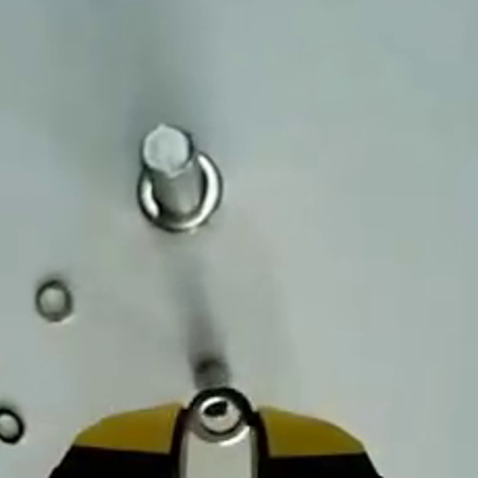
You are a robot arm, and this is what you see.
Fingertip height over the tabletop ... 5.7 centimeters.
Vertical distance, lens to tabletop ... 19.2 centimeters.
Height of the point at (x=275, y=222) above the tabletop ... 0.0 centimeters.
